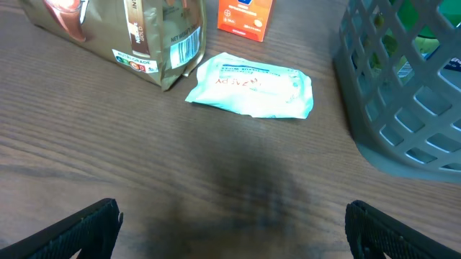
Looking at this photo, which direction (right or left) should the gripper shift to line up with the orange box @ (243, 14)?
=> right
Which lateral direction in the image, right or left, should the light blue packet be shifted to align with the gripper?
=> left
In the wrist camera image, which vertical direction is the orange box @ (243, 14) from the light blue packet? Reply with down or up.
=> up
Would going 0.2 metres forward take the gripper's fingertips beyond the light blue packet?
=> yep
